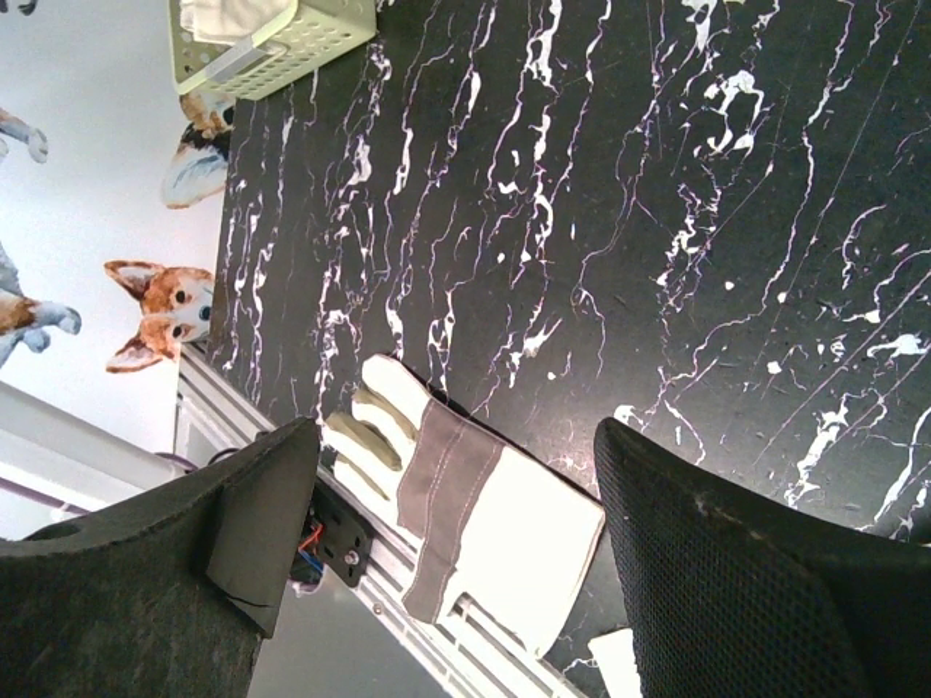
- If we want the gripper farther from the glove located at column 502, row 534, do we nudge it right or left?
= left
- State whether the glove lies to the right or left of the basket located at column 314, row 29 as seen in the image.
= right
- From what you can see on screen, is the basket located at column 314, row 29 up or down from the glove?
= up
